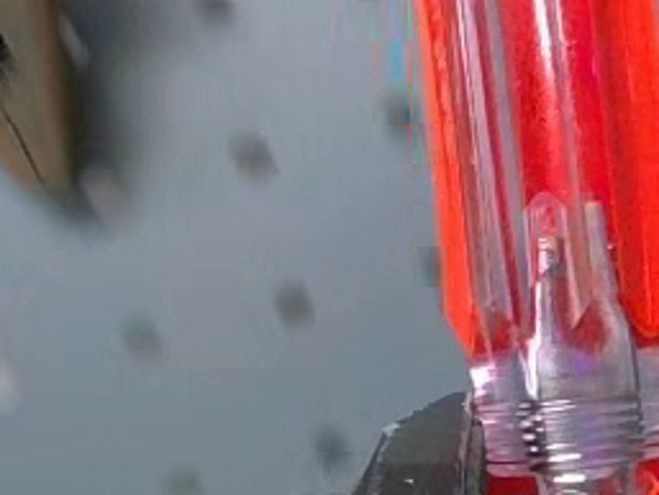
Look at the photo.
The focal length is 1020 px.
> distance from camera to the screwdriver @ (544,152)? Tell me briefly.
Around 96 millimeters.
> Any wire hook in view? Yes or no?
No
